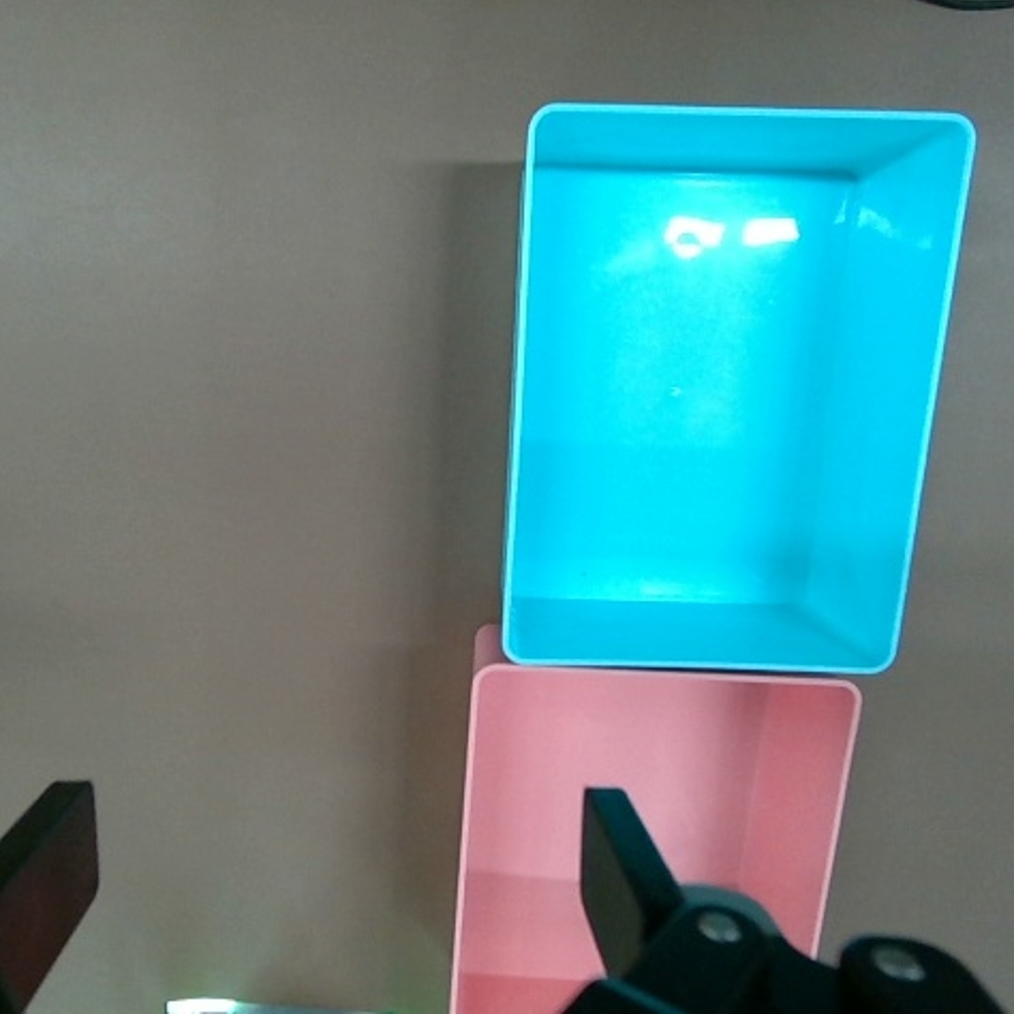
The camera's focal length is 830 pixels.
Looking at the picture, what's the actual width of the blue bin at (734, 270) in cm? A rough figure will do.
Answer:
25
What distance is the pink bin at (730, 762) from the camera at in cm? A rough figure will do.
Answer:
62
